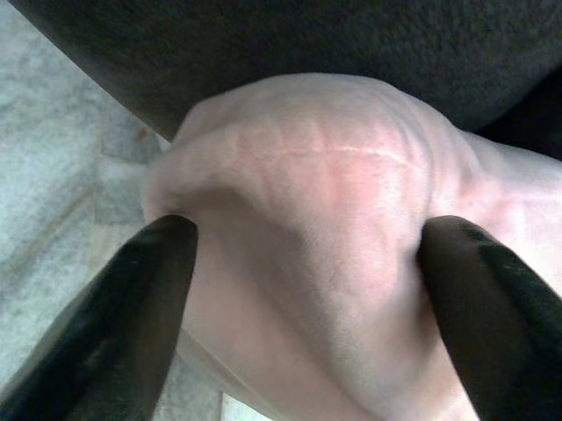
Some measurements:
At what distance from the camera does the pillow at (325, 175) appear (centimetres)? Somewhere near 7.0 centimetres.
what is distance between the spot at (356, 322) and the pillow at (325, 175)
Answer in centimetres. The distance is about 3.4 centimetres.
Measured from the camera, is the spot at (199, 390) farther than the spot at (236, 253)? Return a boolean. true
Which has the lower depth value, the spot at (68, 140) or the spot at (151, 168)? That's the spot at (151, 168).
Estimate the camera's range to the spot at (259, 133). Answer in centimetres. It's 7.2 centimetres away.
Measure how far the spot at (68, 140) and the spot at (206, 225) are from each other. Answer in centimetres. The distance is about 38.2 centimetres.
So how far is the spot at (259, 133) from the spot at (236, 253) (centimetres)? About 3.5 centimetres, straight-line.
